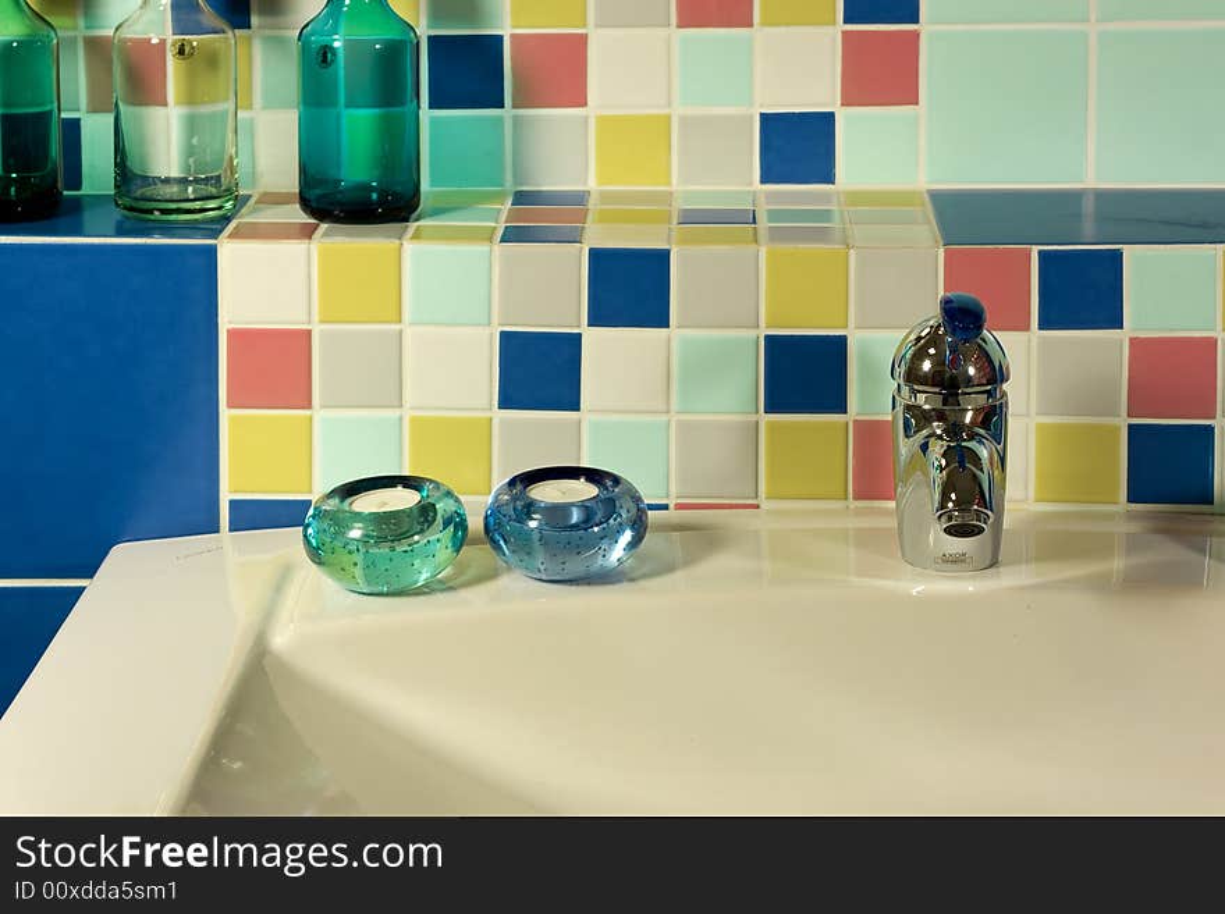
Which measures more along its longest side: the glass tea light holder at (565, 522) or the chrome faucet at (951, 440)?
=> The chrome faucet.
How long is the green glass candle holder at (386, 533), measured along its longest visible side? No need to be exact.
=> ~0.1 m.
What's the length of the vector from the green glass candle holder at (386, 533) to the chrome faucet at (951, 440)? No need to be exact.
=> ~0.3 m.
